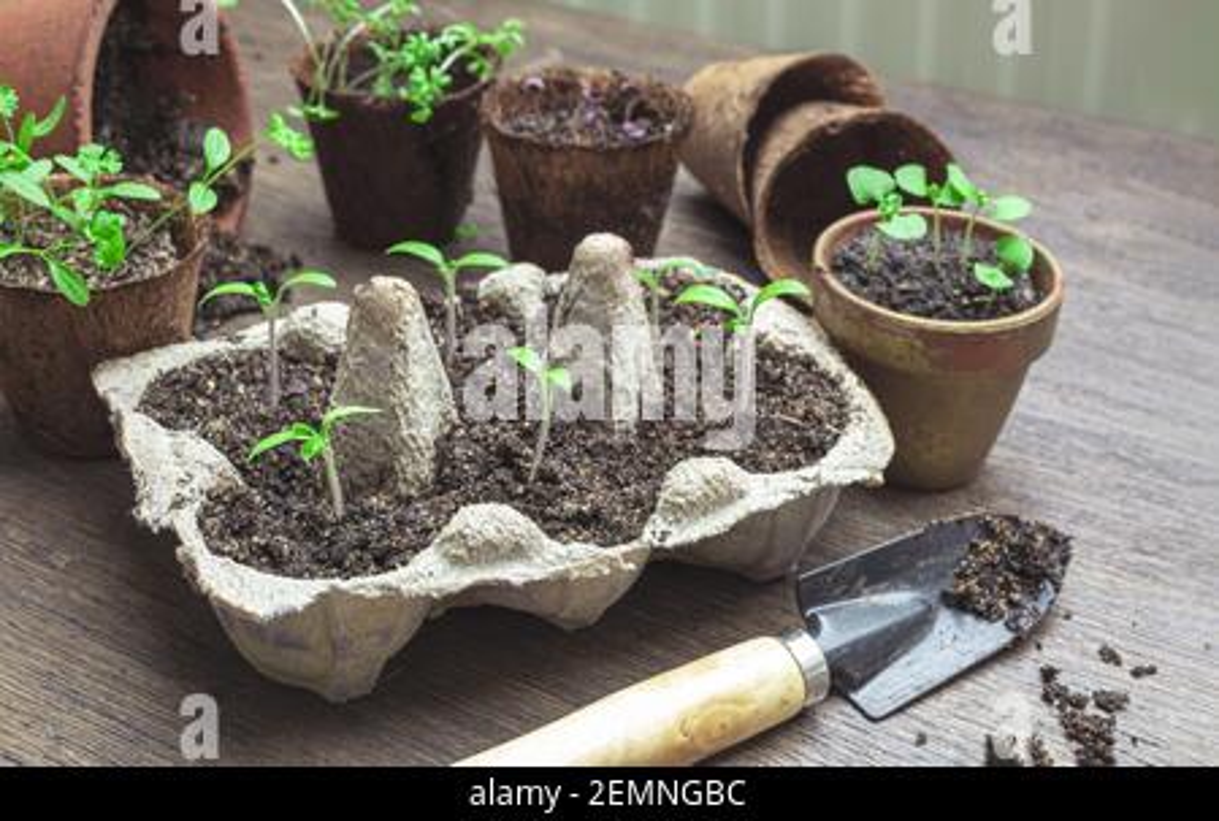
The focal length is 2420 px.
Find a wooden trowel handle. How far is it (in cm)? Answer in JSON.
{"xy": [681, 711], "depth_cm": 64.1}
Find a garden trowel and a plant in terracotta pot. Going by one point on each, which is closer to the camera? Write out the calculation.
Garden trowel: at (797, 670), depth ≈ 65.8 cm
Plant in terracotta pot: at (938, 312), depth ≈ 74.1 cm
Comparison: 65.8 < 74.1
Closer to the camera: garden trowel
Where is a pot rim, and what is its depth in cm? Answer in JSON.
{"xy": [925, 323], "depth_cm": 72.2}
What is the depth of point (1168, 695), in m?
0.681
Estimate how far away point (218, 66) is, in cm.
87.4
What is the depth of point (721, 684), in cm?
64.8
